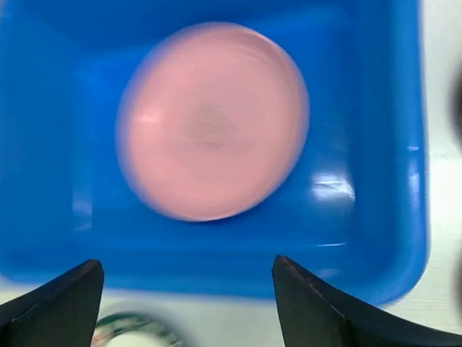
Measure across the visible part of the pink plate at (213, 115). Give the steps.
Physical span ≈ 21.6 cm
Edges: (213, 24), (213, 219)
Span in the image = 219 − 24 = 195 px
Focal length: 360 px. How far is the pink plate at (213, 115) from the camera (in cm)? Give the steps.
Depth = focal length × physical span ÷ span in the image = 360 × 21.6 ÷ 195 = 39.9 cm
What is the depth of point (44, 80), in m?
0.417
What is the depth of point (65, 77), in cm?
44.2
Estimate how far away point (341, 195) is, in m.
0.354
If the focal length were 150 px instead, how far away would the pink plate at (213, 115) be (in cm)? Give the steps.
Depth = focal length × physical span ÷ span in the image = 150 × 21.6 ÷ 195 = 16.6 cm
